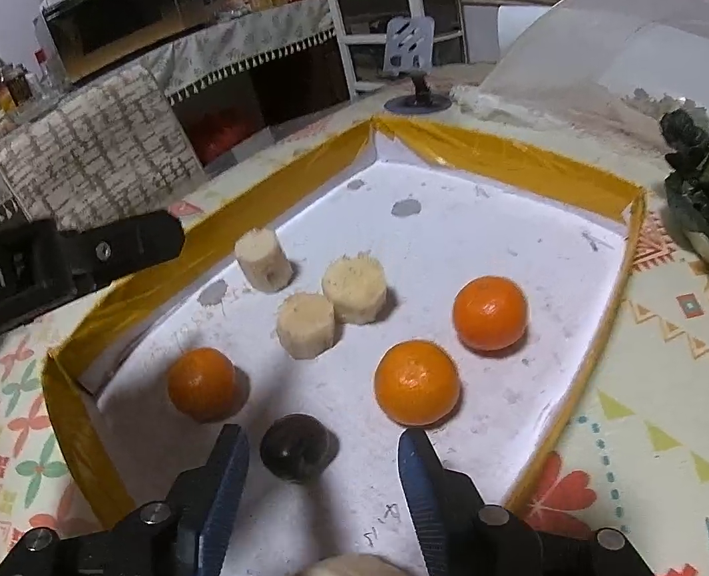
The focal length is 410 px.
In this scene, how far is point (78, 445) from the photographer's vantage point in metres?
0.15

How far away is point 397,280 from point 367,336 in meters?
0.04

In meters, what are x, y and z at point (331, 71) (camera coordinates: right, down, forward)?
(-0.077, -0.876, 1.486)

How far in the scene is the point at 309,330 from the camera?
19.9cm

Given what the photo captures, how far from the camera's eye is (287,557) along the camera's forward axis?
0.436 feet

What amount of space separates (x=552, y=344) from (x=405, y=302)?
3.27 inches

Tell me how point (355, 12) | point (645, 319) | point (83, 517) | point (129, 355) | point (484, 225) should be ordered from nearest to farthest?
point (83, 517) < point (645, 319) < point (129, 355) < point (484, 225) < point (355, 12)

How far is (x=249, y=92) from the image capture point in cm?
170.3

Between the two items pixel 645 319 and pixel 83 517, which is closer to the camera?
pixel 83 517

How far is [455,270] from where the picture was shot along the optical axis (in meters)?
0.24

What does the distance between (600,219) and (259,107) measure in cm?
184.4

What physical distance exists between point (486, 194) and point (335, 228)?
116 mm

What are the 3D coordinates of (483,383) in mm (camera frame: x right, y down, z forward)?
(60, 43, 178)

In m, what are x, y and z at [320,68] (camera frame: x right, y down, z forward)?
(-0.117, -0.875, 1.458)

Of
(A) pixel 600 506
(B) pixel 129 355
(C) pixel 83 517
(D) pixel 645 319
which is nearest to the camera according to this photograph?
(A) pixel 600 506

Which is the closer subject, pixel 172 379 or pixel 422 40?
pixel 172 379

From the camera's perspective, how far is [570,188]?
25.0cm

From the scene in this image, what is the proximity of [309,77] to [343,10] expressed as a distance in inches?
12.69

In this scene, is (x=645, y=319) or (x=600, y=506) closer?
(x=600, y=506)

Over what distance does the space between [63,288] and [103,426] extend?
162 millimetres

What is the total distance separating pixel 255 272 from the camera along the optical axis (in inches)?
9.25

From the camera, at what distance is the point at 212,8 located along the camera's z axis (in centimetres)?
112.7

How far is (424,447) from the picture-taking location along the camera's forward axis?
10.2 cm
